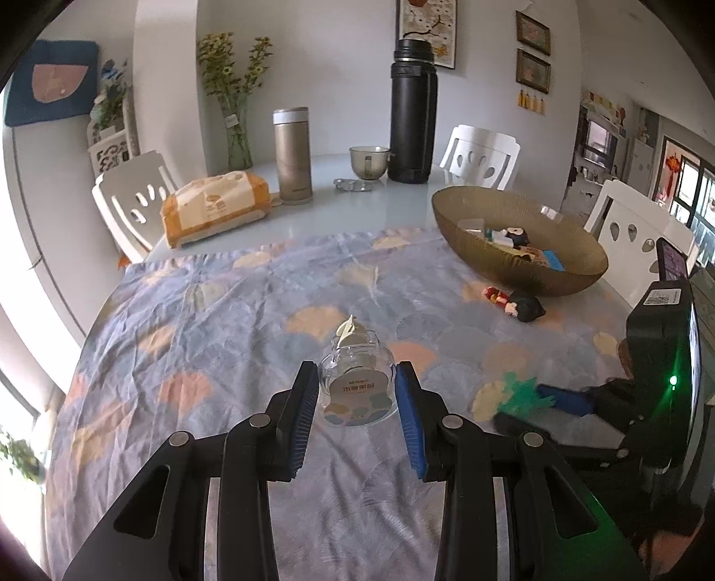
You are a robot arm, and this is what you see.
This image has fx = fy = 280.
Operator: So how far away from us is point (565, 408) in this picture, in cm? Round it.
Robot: 15 centimeters
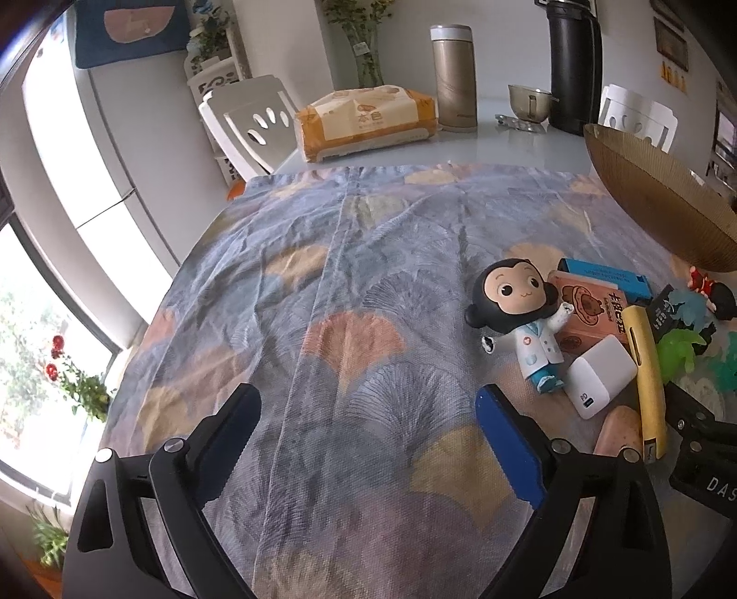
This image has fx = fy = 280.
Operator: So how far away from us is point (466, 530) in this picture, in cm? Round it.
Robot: 8 centimeters
